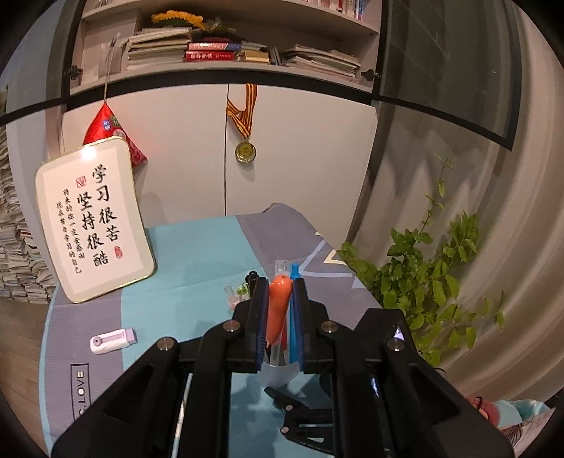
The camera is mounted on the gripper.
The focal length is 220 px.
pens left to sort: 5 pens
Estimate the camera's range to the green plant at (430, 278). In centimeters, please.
52.7 centimetres
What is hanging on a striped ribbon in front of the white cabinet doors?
It is a gold-coloured medal.
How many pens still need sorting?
There are 5 pens left to sort.
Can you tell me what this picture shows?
A black robot gripper reaches toward a cup of pens on a blue and grey desk, with white cabinets, a shelf of books and papers, and a leafy plant around it.
